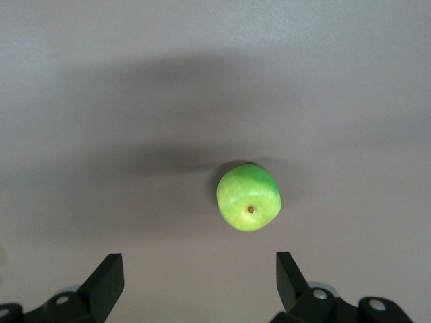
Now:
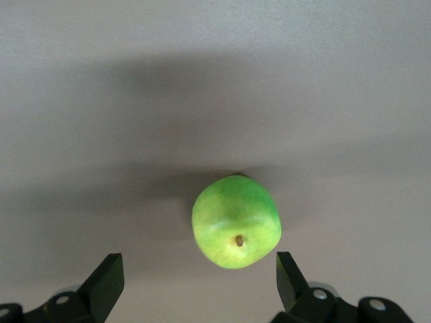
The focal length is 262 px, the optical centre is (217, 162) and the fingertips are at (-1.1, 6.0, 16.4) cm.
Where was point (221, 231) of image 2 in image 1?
[238, 202]
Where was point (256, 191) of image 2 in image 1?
[263, 174]
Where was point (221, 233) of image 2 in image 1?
[238, 203]
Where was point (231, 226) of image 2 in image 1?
[245, 198]
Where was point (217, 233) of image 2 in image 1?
[235, 203]
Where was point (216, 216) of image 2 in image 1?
[235, 191]
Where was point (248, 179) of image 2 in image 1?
[257, 166]
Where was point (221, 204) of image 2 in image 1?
[238, 182]
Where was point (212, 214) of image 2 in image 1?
[232, 190]
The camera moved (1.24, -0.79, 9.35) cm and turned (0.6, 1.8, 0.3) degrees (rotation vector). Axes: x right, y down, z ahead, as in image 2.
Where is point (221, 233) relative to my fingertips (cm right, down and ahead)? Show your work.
Match in image 1: (238, 203)
Lens distortion: small
Without the rotation = (238, 203) rotated by (-0.6, -1.8, -0.3) degrees = (230, 206)
Parallax in y = 206 - 233 = -27 px
Pixels from centre = 206 - 162 = 44 px
Depth = (focal length × move down - pixels from centre × move ahead) / parallax = (262 × (-0.79) - 44 × 9.35) / (-27) = (-206.98 - 411.4) / (-27) = -618.38 / (-27) = 22.9 cm
Right of the camera = (x - centre x) × depth / focal length = (221 - 217) × 22.9 / 262 = 0.3 cm
Down from the camera = (y - centre y) × depth / focal length = (233 - 162) × 22.9 / 262 = 6.2 cm
Offset = (right, down, depth) - fingertips = (0.3, 6.2, 22.9) - (-1.1, 6.0, 16.4) = (1.4, 0.2, 6.5) cm
Between the fingers? no
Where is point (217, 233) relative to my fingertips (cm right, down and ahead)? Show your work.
Match in image 1: (235, 203)
Lens distortion: small
Without the rotation = (235, 203) rotated by (-0.6, -1.8, -0.3) degrees = (227, 206)
Parallax in y = 206 - 233 = -27 px
Pixels from centre = 206 - 162 = 44 px
Depth = (focal length × move down - pixels from centre × move ahead) / parallax = (262 × (-0.79) - 44 × 9.35) / (-27) = (-206.98 - 411.4) / (-27) = -618.38 / (-27) = 22.9 cm
Right of the camera = (x - centre x) × depth / focal length = (217 - 217) × 22.9 / 262 = 0.0 cm
Down from the camera = (y - centre y) × depth / focal length = (233 - 162) × 22.9 / 262 = 6.2 cm
Offset = (right, down, depth) - fingertips = (0.0, 6.2, 22.9) - (-1.1, 6.0, 16.4) = (1.1, 0.2, 6.5) cm
Between the fingers? no
